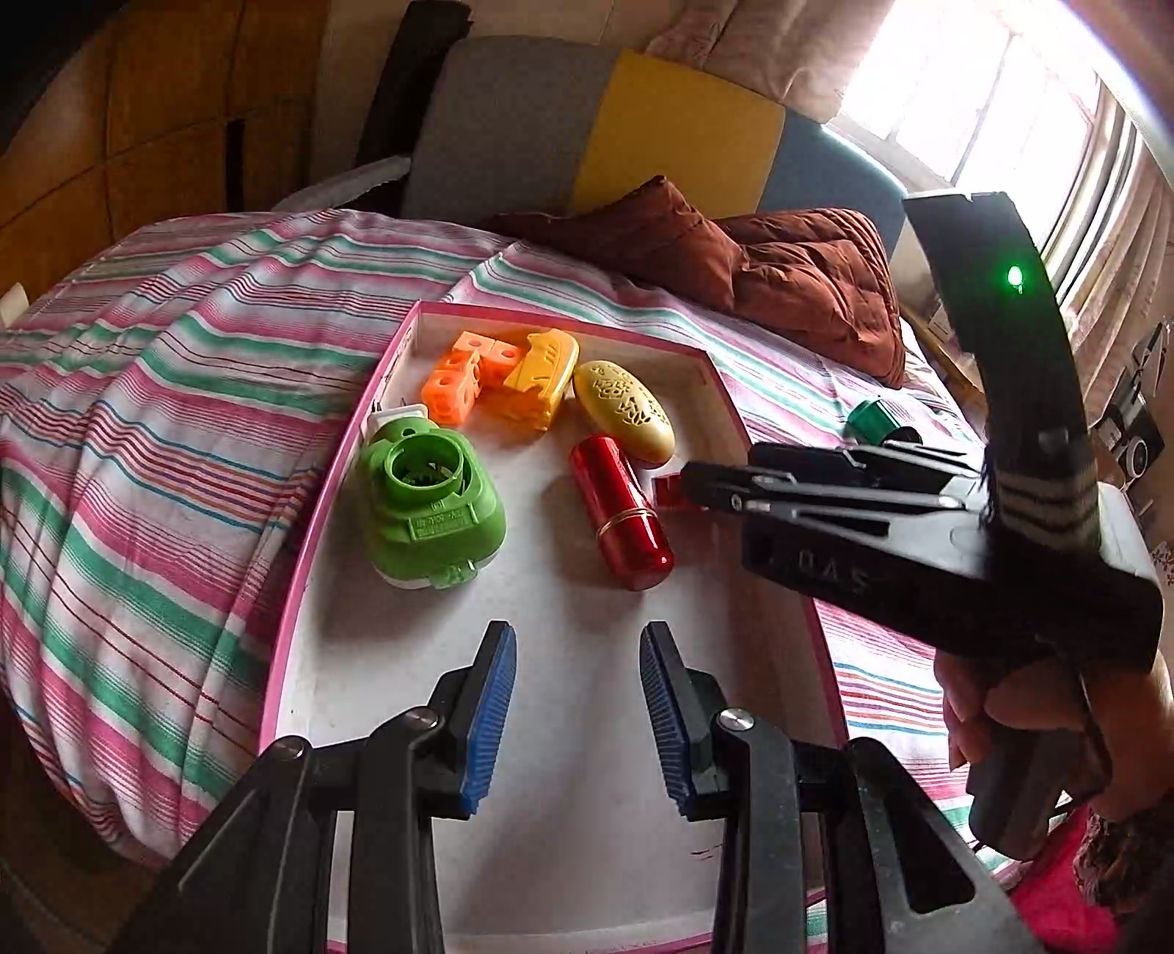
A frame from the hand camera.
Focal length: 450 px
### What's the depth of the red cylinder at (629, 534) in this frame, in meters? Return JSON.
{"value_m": 0.173}

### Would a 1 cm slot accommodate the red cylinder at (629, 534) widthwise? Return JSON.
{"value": false}

